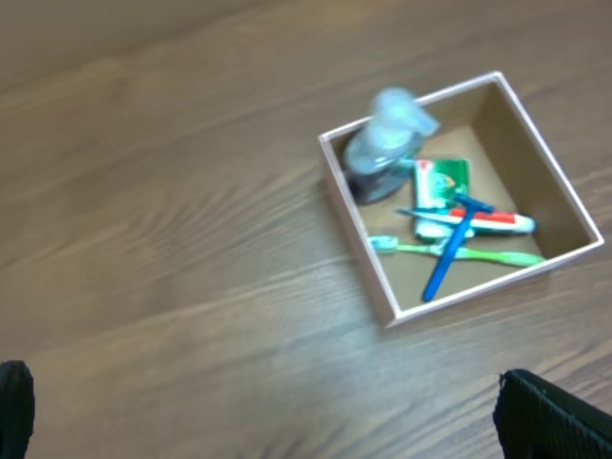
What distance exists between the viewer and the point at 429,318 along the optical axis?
50.5cm

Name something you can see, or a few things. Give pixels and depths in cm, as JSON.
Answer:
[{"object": "bottle", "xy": [381, 145], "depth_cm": 42.7}]

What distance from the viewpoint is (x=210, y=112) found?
59.8cm

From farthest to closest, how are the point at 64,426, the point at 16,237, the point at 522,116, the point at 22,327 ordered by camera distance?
the point at 16,237 → the point at 22,327 → the point at 64,426 → the point at 522,116

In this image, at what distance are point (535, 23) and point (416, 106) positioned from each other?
1.068 ft

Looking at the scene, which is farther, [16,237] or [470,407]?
[16,237]

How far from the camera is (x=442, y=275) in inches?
19.84

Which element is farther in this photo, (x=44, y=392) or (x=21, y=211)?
(x=21, y=211)

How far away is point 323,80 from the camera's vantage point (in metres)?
0.601

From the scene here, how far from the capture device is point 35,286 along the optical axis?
541 millimetres

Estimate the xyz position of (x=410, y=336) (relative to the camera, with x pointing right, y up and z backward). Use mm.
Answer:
(107, -111, -501)

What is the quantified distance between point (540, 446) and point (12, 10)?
649 millimetres

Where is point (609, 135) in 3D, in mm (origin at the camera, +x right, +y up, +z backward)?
(342, 106, -554)

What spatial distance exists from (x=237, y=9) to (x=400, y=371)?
50.6cm

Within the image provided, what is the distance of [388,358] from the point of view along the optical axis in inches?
19.53

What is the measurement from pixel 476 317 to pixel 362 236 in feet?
0.539

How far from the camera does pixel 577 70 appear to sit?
0.581 metres

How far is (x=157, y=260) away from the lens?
542mm
